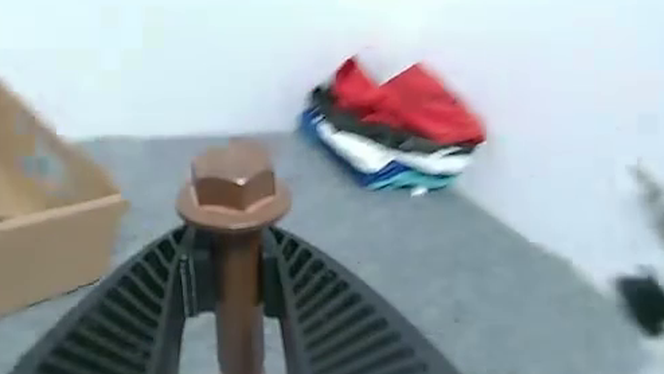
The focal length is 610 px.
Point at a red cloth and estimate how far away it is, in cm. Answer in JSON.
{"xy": [413, 101], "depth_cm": 76.2}
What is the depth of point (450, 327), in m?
0.50
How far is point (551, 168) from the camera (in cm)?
69.2
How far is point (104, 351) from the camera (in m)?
0.09
